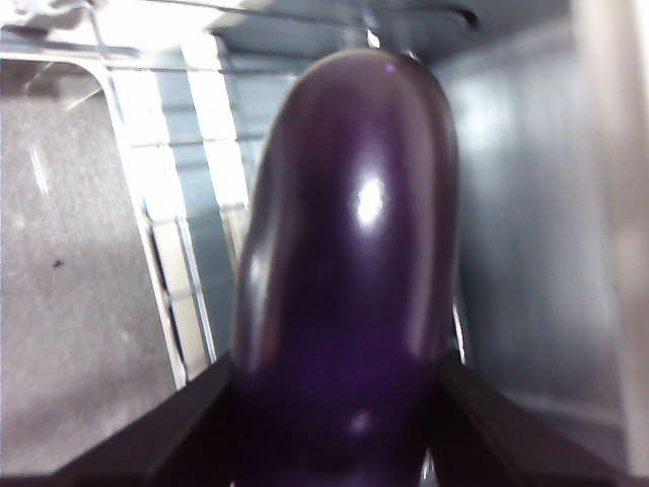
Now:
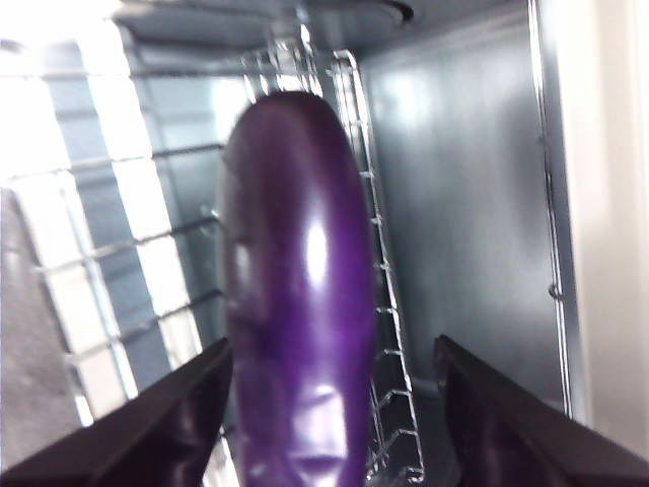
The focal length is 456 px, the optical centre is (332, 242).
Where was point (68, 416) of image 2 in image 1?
[158, 368]
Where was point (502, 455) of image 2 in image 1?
on the gripper
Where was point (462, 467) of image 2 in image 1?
on the gripper
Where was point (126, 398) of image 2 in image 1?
[205, 358]
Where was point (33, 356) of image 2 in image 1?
[134, 312]
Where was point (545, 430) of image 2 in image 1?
on the gripper
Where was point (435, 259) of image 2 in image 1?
[497, 256]
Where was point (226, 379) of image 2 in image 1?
on the gripper
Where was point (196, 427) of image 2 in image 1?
on the gripper
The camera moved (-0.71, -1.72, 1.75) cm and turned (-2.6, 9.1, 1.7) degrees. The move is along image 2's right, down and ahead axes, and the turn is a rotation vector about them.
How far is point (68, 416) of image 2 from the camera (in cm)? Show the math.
In image 1: (158, 368)
Lens distortion: small
Without the rotation = (158, 368) rotated by (2.6, -9.1, -1.7) degrees = (76, 361)
Disparity in y = 361 - 416 = -55 px
Pixels from centre = 361 - 242 = 119 px
Depth = (focal length · move down - pixels from centre · move ahead) / disparity = (456 · (-1.72) - 119 · 1.75) / (-55) = (-784.32 - 208.25) / (-55) = -992.57 / (-55) = 18.0 cm
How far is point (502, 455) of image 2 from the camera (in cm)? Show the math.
In image 1: it moves with the camera, so can't triangulate
Estimated depth ≈ 8.3 cm
